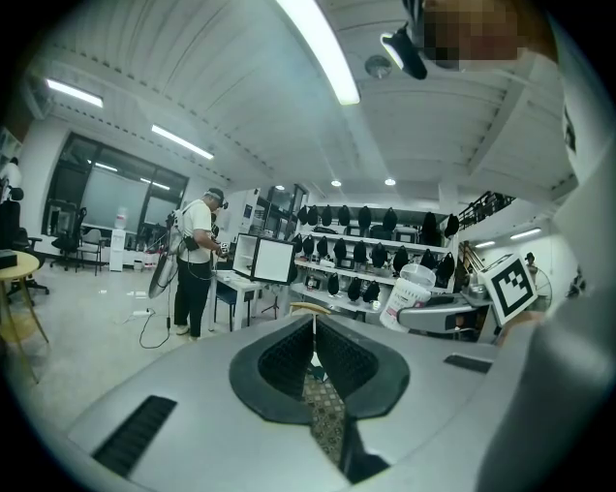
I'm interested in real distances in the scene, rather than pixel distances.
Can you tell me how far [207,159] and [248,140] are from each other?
4.899ft

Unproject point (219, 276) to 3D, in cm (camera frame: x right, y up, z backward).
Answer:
(-92.1, -31.8, -137.6)

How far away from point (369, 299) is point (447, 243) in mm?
1063

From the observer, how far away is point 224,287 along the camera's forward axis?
1.798m

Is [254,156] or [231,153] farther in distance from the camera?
[254,156]

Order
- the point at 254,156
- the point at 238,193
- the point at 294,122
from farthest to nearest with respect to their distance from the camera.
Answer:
the point at 238,193
the point at 254,156
the point at 294,122

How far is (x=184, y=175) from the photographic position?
295.1 centimetres

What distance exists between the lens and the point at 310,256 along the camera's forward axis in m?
1.954

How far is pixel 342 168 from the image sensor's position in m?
2.476

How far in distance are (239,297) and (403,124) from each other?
2614mm

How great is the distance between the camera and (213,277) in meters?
1.452

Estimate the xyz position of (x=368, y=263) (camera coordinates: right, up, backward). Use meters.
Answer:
(0.750, -0.224, -1.724)

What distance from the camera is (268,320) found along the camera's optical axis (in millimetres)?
2087

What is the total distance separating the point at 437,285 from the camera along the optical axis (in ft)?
3.890

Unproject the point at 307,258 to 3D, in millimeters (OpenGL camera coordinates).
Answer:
(-7, -167, -1999)

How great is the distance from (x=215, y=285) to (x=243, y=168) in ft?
9.284

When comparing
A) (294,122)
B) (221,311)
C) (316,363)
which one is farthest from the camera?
(221,311)

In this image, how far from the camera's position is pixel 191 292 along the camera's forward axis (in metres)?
1.206

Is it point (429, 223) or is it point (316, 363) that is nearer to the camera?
point (316, 363)

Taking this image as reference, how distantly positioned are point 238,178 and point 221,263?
2938mm

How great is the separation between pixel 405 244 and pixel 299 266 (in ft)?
4.472

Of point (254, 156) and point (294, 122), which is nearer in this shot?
point (294, 122)

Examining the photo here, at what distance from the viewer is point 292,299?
2424 mm
